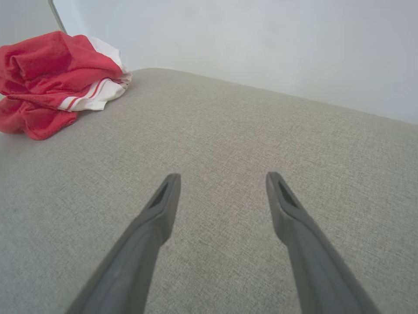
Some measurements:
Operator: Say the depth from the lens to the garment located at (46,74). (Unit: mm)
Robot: 387
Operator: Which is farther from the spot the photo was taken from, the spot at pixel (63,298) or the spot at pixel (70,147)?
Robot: spot at pixel (70,147)
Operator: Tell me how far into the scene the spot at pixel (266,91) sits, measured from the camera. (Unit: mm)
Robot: 387
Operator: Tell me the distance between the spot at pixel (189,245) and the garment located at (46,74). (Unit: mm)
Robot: 395
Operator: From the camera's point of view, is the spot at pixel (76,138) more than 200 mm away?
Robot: Yes
